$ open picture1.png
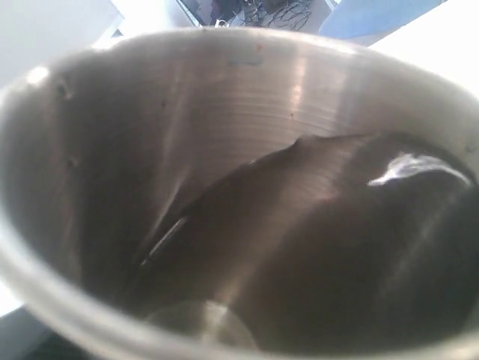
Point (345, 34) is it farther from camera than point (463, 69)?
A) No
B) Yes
B
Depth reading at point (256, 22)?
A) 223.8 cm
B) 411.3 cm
A
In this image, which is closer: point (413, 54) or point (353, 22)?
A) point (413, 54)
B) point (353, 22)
A
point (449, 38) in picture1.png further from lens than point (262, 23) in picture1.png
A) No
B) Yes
A
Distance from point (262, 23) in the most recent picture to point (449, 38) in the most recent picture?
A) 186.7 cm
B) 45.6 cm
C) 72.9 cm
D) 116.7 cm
A
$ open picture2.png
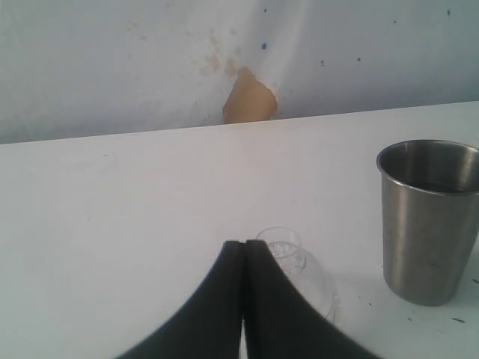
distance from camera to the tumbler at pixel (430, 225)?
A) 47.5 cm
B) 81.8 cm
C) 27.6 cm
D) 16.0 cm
C
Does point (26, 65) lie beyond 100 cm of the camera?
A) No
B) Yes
A
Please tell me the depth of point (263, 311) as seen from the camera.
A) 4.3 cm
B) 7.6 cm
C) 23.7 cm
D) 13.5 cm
B
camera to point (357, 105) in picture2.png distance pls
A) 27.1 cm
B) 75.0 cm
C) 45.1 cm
B
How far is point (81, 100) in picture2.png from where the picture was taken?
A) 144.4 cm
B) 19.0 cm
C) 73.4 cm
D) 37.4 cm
C
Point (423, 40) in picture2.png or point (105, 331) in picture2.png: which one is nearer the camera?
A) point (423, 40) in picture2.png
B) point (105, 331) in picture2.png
B
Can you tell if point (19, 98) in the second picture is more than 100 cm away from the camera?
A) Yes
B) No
B
